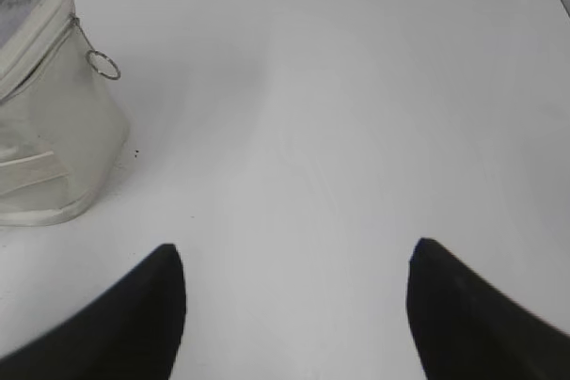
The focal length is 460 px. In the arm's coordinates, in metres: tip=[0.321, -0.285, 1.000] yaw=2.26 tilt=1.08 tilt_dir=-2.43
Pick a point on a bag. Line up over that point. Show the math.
Bag: at (52, 134)
Going straight down, the gripper lands: below the picture
Gap right in the picture ≈ -0.179 m
Gap up in the picture ≈ 0.181 m
Picture right, in the arm's axes = (cos(yaw), sin(yaw)) = (cos(2.26), sin(2.26)) = (-0.636, 0.772)
Picture up, in the arm's axes = (-sin(yaw), cos(yaw)) = (-0.772, -0.636)
Move = gap right × picture right + gap up × picture up = -0.179 × (-0.636, 0.772) + 0.181 × (-0.772, -0.636) = (-0.026, -0.253) m
Target = tip + move = (0.321, -0.285) + (-0.026, -0.253) = (0.295, -0.538) m
Length of the move = √((-0.026)² + (-0.253)²) = 0.254 m
Already lined up (within 0.02 m)? 0.254 ≥ 0.02, so no
